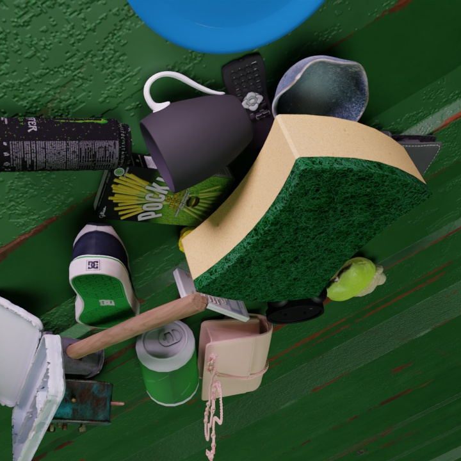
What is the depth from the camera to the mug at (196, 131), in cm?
60.7
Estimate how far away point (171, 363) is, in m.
0.863
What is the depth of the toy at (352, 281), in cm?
93.7
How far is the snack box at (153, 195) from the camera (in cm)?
69.1
